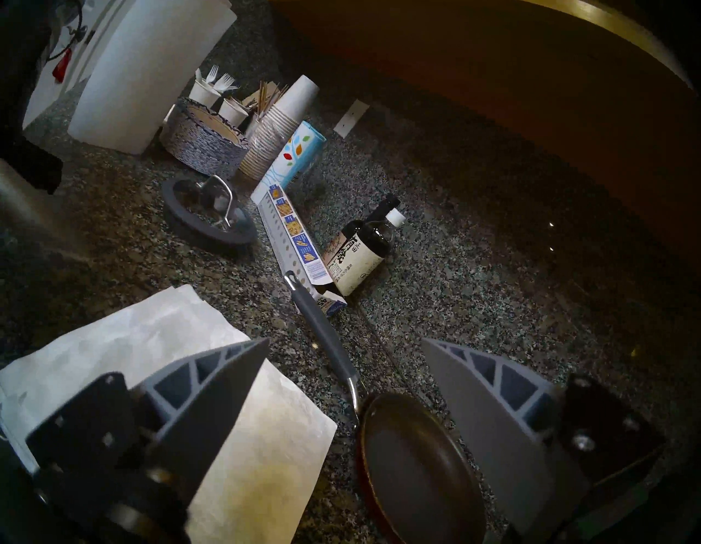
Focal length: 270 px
Euclidean distance the surface at (523,481) to the surface at (292,176):
62 centimeters
farther one between the surface at (523,481) and the surface at (117,259):
the surface at (117,259)
the surface at (117,259)–the surface at (81,267) distance:
4 centimeters
distance between the surface at (319,463) and the surface at (589,216):
47 centimeters
